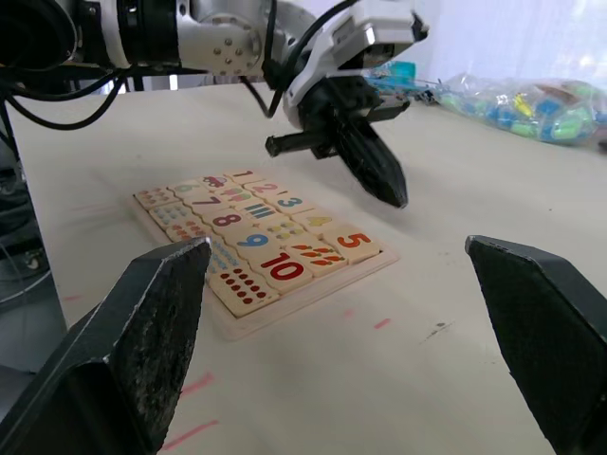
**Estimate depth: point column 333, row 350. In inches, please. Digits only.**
7.1

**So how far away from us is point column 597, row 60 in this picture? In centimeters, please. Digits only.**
64.4

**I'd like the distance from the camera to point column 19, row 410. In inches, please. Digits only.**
2.0

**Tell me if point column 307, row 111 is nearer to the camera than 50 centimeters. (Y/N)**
Y

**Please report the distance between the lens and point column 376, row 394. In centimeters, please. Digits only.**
15.9

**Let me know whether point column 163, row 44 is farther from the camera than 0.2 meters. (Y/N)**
Y

